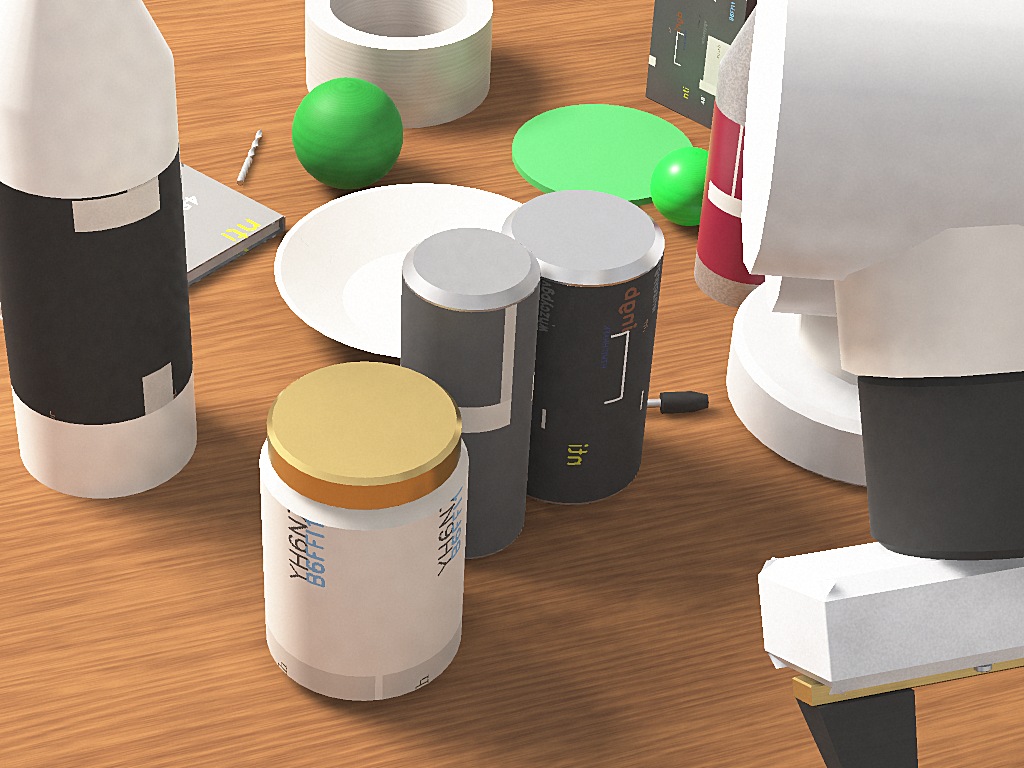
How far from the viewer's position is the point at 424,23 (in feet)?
3.855

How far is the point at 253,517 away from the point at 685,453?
19.2 cm

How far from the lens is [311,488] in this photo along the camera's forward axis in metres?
0.724

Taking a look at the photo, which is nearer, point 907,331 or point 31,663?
point 907,331

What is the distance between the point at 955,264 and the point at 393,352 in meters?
0.425

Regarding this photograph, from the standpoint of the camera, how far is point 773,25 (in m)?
0.549

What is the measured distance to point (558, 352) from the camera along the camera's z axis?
2.714ft

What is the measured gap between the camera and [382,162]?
1043mm

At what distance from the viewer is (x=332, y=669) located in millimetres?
771

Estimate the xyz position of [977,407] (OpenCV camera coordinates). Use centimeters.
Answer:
(12.1, 0.6, 54.0)

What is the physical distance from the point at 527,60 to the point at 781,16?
662 mm

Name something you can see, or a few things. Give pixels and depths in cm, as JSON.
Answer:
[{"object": "coaster", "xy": [595, 150], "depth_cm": 110.1}, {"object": "jar", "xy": [364, 530], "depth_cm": 72.6}]

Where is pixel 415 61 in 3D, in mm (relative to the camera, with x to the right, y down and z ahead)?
(-51, -170, 1093)

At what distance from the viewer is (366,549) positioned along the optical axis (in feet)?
2.402

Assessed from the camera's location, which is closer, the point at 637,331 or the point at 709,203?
the point at 637,331

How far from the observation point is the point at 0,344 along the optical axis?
0.952 metres

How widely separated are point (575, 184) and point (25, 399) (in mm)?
340
